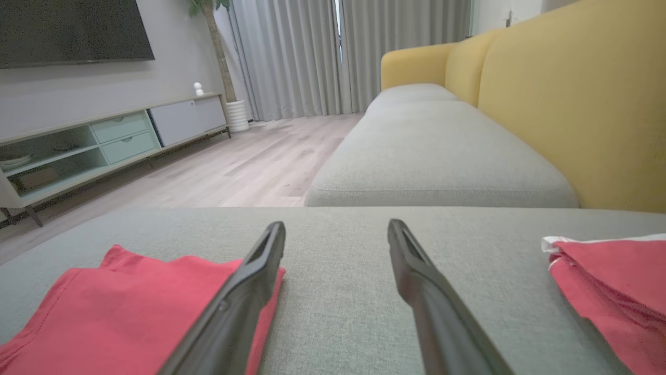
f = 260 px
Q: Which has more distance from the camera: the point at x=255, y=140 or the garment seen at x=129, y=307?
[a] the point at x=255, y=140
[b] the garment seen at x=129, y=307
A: [a]
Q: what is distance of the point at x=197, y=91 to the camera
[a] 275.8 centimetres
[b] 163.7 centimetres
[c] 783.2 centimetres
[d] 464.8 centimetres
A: [a]
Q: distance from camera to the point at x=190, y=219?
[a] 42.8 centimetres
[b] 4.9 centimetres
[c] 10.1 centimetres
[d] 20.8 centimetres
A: [a]
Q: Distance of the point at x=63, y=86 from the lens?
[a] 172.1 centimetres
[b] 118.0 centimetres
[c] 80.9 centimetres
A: [a]
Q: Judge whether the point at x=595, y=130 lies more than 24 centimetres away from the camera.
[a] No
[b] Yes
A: [b]
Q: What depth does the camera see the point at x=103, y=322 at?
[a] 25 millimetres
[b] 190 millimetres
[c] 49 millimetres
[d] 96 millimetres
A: [b]
